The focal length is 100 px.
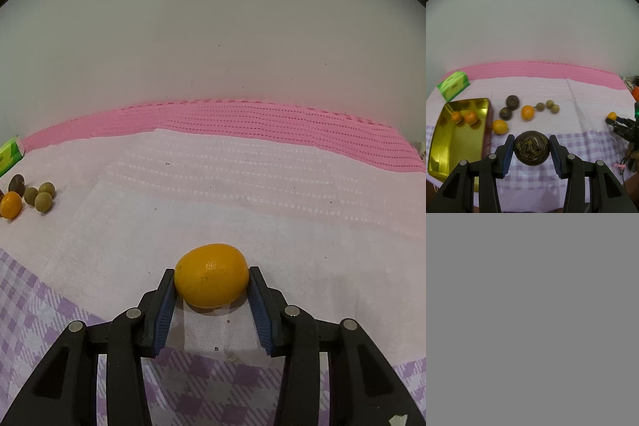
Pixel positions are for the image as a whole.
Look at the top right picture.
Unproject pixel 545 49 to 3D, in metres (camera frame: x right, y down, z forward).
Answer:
(0.063, -0.285, 0.442)

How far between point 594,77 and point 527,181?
55.0 centimetres

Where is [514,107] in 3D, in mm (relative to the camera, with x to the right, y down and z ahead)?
(-49, 3, 280)

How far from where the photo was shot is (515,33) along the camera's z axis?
1.223 feet

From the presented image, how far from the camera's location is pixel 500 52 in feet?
1.446

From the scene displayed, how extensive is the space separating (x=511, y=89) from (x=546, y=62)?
10.43 inches

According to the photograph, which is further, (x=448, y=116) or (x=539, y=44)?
(x=539, y=44)

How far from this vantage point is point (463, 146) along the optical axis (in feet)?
0.679

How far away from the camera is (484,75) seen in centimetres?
40.7

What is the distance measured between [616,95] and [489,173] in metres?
0.579

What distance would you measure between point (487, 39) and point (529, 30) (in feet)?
0.676

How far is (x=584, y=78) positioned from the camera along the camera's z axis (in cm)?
42.8

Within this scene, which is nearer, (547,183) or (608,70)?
(547,183)

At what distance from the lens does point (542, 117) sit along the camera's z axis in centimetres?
27.9

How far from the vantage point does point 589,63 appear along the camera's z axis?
489 mm

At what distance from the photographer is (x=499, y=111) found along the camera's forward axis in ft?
0.935

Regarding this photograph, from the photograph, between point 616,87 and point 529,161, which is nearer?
point 529,161
